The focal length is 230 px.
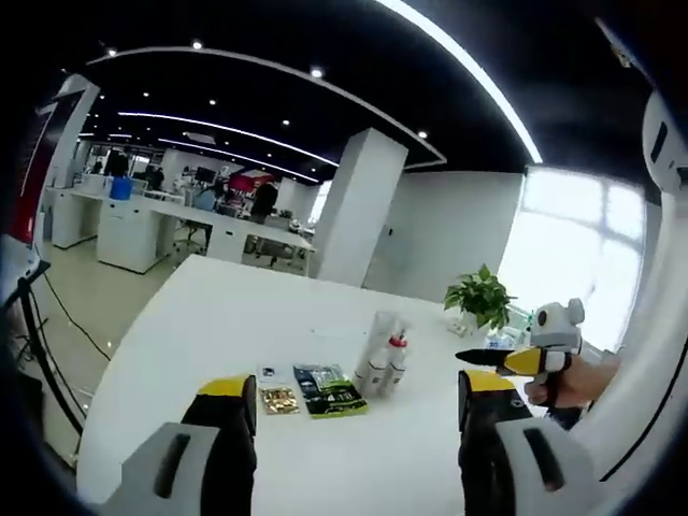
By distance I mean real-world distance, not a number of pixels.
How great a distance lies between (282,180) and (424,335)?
559.2 cm

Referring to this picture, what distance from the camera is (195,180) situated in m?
4.054

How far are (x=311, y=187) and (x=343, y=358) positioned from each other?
5609mm

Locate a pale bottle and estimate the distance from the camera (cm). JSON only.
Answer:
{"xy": [373, 349], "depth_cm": 42.6}

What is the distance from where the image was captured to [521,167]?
206.7 cm

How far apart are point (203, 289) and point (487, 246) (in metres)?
2.795

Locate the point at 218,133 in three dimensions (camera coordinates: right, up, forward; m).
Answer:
(-3.355, 3.448, 4.101)

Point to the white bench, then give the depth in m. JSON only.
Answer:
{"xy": [215, 323], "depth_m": 0.490}

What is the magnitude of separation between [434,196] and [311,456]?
3.599m

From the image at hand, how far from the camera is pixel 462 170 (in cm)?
287.5

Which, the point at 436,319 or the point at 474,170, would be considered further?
the point at 474,170

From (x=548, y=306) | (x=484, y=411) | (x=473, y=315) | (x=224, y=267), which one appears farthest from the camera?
(x=473, y=315)

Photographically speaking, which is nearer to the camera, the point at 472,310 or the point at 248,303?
the point at 248,303

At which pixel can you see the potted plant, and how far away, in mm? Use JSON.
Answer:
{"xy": [481, 295], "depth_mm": 979}

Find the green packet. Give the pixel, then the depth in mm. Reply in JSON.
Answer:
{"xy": [329, 389], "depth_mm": 411}

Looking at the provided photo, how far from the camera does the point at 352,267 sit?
3.144 m

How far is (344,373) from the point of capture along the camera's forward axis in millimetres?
488

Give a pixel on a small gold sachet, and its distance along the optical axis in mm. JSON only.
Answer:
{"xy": [278, 400], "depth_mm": 341}

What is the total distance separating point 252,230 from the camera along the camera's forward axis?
2426 millimetres

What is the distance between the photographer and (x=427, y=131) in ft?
8.264

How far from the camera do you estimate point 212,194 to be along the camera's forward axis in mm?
2903

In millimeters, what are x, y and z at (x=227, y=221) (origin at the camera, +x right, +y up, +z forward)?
(-1545, 622, 2415)
